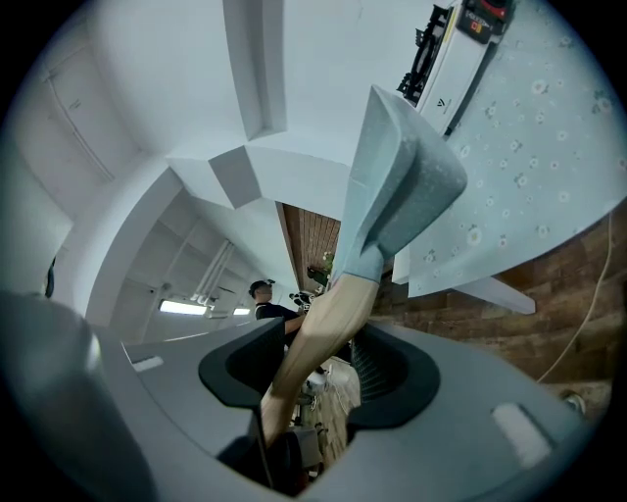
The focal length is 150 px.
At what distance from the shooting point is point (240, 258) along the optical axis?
3521mm

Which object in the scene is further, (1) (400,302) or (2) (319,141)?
(1) (400,302)

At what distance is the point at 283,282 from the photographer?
460.6cm

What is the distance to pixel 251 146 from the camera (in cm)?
61.5

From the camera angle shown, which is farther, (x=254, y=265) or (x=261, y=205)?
(x=254, y=265)

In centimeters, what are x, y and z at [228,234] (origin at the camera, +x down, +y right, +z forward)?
(-23.6, -147.6, 232.2)

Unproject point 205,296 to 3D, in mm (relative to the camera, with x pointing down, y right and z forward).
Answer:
(896, -2045, 2321)

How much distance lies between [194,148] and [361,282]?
1.084 m

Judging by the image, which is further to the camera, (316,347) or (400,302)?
(400,302)

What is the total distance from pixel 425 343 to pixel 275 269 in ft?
10.824

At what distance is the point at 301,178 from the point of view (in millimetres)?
719

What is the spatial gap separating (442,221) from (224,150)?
89.0 centimetres

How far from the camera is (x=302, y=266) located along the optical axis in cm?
276.9

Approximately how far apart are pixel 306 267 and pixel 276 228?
1.370m

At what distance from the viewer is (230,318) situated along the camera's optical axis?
3827mm

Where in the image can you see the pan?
(406, 186)

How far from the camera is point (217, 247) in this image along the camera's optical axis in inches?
105.66

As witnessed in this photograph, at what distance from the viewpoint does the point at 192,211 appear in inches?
73.22
